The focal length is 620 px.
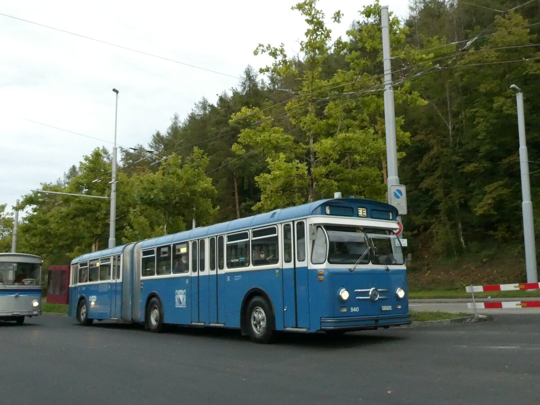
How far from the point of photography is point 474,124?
40688mm

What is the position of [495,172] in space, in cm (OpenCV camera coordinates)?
(1488, -200, 4112)

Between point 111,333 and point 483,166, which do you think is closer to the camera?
point 111,333

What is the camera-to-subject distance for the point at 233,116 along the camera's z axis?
78.2ft

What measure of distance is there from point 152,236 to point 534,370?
27.0 metres

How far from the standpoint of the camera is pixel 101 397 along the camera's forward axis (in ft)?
26.6

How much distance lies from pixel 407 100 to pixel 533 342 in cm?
1363

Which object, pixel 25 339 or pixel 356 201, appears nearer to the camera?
pixel 356 201

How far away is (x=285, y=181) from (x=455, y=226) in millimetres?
25241

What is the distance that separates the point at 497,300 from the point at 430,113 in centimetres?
2270

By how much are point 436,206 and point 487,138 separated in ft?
26.4

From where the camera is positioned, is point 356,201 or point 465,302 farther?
point 465,302

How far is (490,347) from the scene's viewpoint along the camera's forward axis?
11.1m

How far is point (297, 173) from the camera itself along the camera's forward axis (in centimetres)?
2248

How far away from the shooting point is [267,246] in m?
13.7

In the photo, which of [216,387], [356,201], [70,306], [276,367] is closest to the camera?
[216,387]

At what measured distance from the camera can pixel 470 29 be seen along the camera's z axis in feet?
150

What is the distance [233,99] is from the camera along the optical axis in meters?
58.3

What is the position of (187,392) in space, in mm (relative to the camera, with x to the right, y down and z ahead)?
(-1100, 2526, 8305)

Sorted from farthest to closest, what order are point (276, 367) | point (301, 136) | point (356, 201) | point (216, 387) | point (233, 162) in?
point (233, 162) > point (301, 136) > point (356, 201) > point (276, 367) > point (216, 387)

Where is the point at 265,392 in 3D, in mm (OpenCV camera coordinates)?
(-61, 2454, 8047)

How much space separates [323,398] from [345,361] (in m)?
3.03

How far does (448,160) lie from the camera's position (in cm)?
4334
